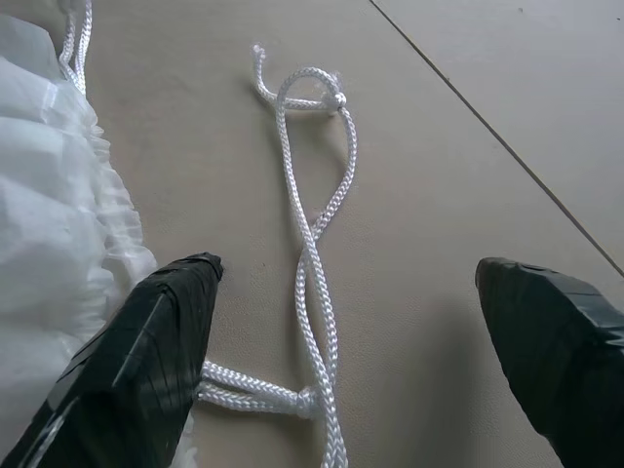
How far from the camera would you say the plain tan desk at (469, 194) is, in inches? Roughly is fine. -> Depth: 5 in.
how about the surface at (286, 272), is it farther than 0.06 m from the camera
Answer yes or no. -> Yes
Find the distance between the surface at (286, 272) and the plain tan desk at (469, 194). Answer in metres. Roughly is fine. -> About 0.07 m.
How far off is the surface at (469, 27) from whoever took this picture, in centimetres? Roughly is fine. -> 19 cm from the camera.
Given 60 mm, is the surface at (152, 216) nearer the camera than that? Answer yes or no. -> No
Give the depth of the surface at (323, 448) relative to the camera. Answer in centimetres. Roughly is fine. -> Maybe 9 cm.
